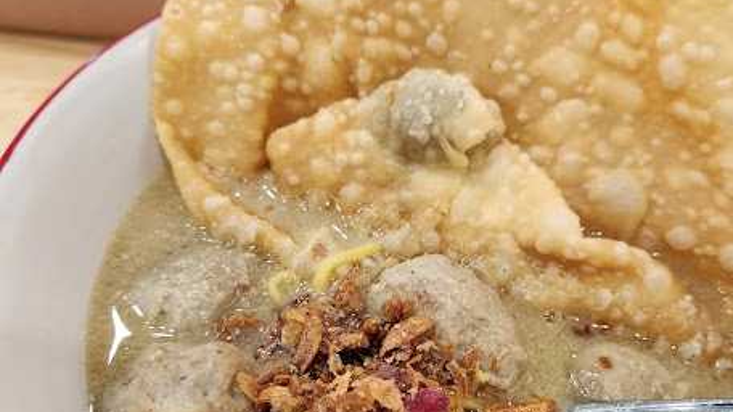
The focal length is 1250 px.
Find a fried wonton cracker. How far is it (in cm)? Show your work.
Position in the image: (473, 201)
Edges: (306, 118), (714, 337)
Apparent size = √((714 - 306)² + (337 - 118)²) = 463 px
Physical size ≈ 10.6 cm
Depth = focal length · physical size / apparent size = 1250 · 10.6 / 463 = 28.6 cm
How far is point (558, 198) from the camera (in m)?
0.283
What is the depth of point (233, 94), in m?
0.286
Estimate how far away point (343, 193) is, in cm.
29.3
